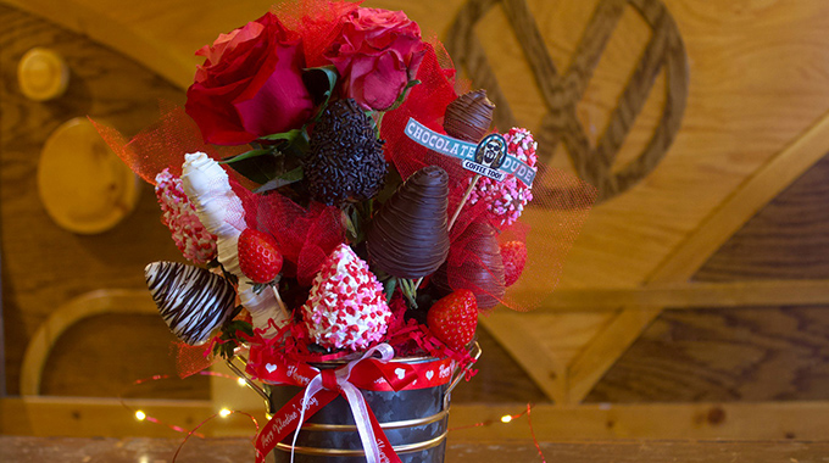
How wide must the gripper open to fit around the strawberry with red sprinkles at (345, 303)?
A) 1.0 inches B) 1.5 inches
B) 1.5 inches
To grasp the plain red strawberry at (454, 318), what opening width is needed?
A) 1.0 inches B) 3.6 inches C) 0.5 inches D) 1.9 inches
A) 1.0 inches
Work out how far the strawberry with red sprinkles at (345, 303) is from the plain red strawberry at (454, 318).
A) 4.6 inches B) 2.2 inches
B) 2.2 inches
